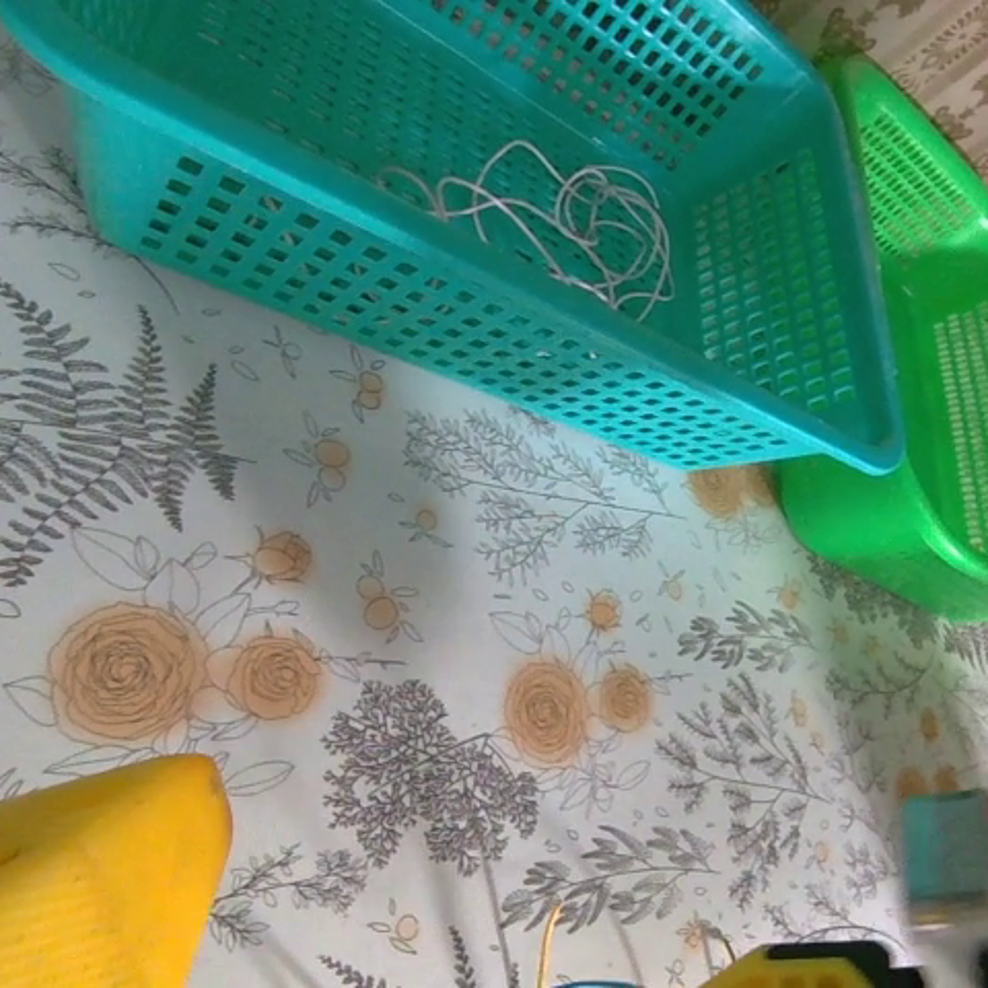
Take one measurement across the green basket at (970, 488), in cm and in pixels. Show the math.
Actual span ≈ 36.9 cm
Opposite edges: (833, 65), (972, 620)
Span in pixels = √((972 - 833)² + (620 - 65)²) = 572 px
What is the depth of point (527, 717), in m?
0.309
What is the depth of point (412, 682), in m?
0.283
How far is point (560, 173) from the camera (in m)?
0.431
